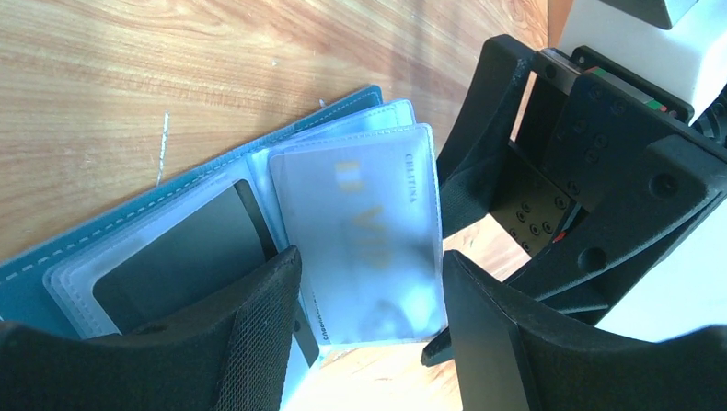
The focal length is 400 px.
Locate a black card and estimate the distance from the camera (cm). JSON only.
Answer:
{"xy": [175, 259], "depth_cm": 11.2}

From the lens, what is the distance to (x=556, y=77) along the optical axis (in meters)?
0.152

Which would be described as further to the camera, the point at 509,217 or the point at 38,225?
the point at 509,217

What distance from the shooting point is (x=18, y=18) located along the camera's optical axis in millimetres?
89

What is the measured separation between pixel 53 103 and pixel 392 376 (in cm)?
21.4

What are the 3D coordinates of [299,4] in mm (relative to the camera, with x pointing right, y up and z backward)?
(-24, 77, -152)

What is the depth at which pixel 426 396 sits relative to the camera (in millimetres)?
283

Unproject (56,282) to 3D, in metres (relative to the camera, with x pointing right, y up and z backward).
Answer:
(-0.071, -0.018, -0.093)

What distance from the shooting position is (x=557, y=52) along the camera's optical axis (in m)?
0.157

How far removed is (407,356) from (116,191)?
0.659ft

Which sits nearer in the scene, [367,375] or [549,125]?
[549,125]

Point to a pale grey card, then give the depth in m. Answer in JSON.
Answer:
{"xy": [363, 232], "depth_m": 0.145}

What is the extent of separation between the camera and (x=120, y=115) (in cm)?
10.6

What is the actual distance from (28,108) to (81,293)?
1.73 inches

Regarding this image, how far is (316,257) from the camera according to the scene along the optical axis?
15.0 centimetres

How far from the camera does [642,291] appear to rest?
692 millimetres

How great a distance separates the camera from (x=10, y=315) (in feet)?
0.295

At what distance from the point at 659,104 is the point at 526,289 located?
0.077 m

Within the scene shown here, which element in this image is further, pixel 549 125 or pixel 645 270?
pixel 549 125
